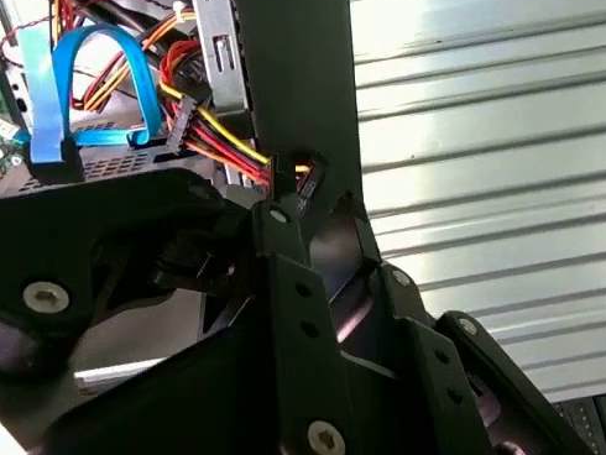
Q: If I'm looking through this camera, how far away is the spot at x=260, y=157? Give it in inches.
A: Approx. 6.5 inches.
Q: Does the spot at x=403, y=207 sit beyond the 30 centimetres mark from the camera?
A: Yes.
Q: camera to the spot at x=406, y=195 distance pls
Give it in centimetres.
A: Approx. 39.3 centimetres.
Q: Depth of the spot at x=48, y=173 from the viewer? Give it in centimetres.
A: Approx. 13.5 centimetres.
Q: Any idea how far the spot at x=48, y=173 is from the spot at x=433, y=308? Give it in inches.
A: Approx. 14.9 inches.
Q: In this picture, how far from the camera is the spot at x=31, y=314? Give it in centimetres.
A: Approx. 6.3 centimetres.
